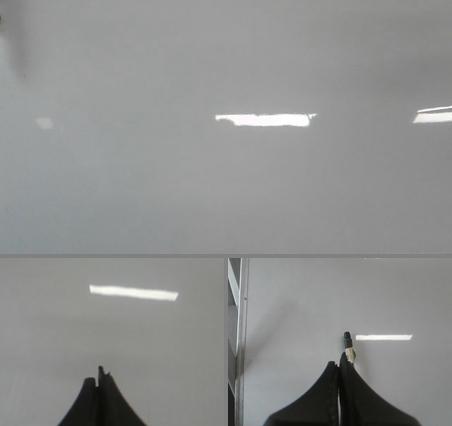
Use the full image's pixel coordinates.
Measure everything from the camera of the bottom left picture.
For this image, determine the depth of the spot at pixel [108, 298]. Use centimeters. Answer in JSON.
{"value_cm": 41.1}

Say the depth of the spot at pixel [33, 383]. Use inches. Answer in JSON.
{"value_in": 17.0}

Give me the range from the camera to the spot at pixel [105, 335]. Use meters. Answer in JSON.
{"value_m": 0.420}

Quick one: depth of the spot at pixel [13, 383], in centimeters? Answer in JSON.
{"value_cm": 43.2}

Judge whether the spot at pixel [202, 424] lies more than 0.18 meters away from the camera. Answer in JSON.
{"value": true}

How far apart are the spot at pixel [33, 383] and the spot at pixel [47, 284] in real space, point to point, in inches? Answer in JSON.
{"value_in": 6.4}

